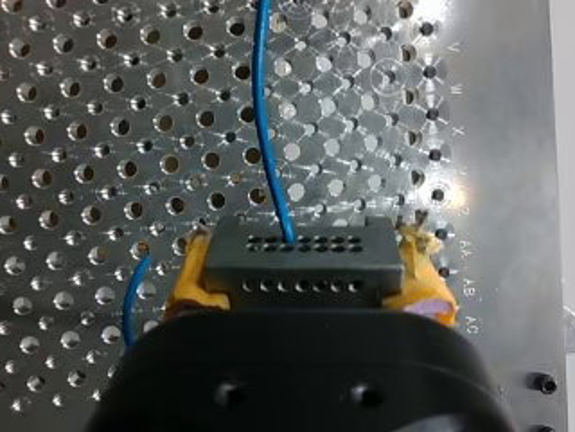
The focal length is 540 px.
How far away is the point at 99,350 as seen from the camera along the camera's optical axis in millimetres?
272

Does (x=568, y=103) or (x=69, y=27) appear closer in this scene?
(x=69, y=27)

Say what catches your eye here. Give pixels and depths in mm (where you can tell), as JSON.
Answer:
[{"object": "black connector", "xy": [300, 251]}, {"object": "blue cable", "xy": [261, 116]}, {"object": "perforated table", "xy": [31, 135], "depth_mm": 262}]

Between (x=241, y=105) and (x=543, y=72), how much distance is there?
150mm

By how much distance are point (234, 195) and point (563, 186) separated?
17.2 cm

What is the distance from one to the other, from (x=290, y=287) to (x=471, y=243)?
182 millimetres

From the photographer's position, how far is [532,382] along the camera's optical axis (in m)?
0.284

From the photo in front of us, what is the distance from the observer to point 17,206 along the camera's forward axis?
26.2 cm

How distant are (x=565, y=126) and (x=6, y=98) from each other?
0.275 metres

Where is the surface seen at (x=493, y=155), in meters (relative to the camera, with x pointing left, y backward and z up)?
(-0.104, -0.269, 0.030)

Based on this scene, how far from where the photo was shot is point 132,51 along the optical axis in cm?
25.6

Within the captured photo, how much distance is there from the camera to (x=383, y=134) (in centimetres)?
26.6

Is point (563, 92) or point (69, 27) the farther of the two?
point (563, 92)

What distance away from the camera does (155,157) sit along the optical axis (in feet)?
0.860

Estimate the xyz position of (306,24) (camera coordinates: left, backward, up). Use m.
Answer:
(-0.009, -0.258, 0.091)

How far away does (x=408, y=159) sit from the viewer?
0.268 meters

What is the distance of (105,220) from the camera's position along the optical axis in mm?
265
